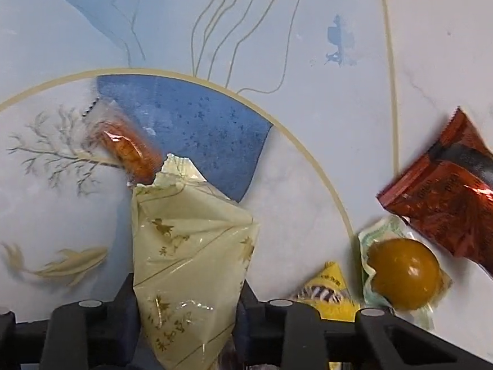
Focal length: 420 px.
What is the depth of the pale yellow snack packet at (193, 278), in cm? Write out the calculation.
Real size ≈ 3.7 cm
Opposite edges: (133, 262), (240, 292)
Apparent size = √((240 − 133)² + (292 − 262)²) = 111 px
Depth = focal length × real size / apparent size = 420 × 3.7 / 111 = 14.0 cm
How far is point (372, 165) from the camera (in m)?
0.229
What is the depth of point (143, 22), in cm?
21.5
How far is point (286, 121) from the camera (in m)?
0.223
